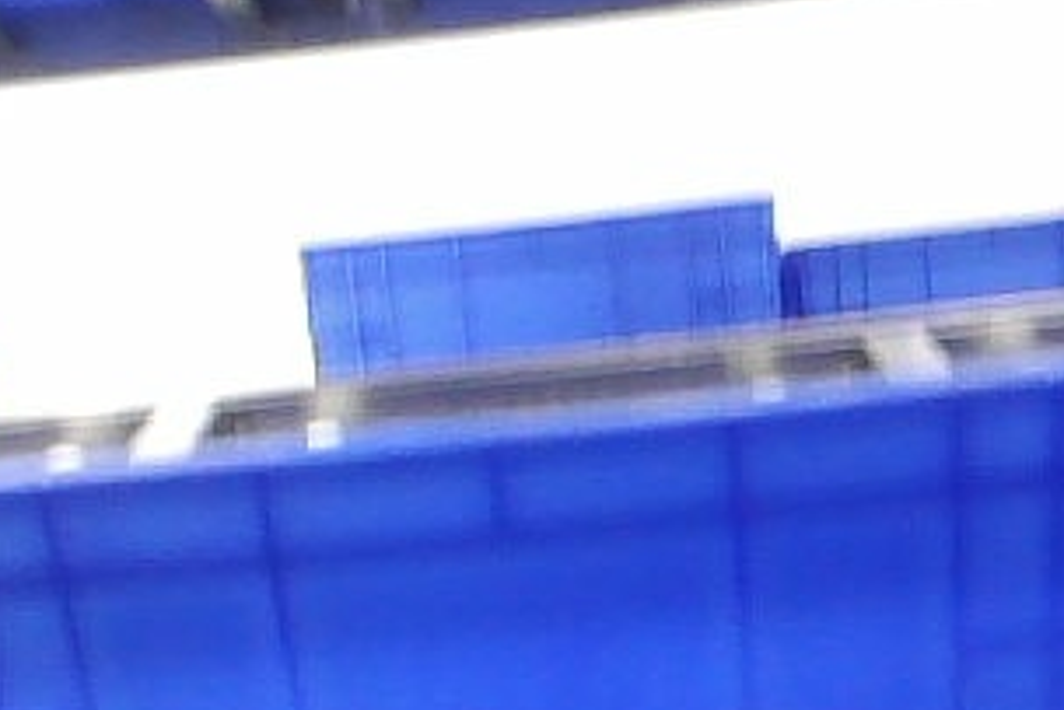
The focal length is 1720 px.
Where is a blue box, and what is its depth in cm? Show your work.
Location: (694, 267)
Edges: (313, 316), (776, 263)
Span in pixels = √((776 - 313)² + (316 - 263)²) = 466 px
True span ≈ 43.0 cm
Distance from the camera = focal length × true span / span in pixels = 1720 × 43.0 / 466 = 158.7 cm
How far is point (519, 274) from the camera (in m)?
1.60
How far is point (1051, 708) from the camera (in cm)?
53.3
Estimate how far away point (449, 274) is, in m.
1.60
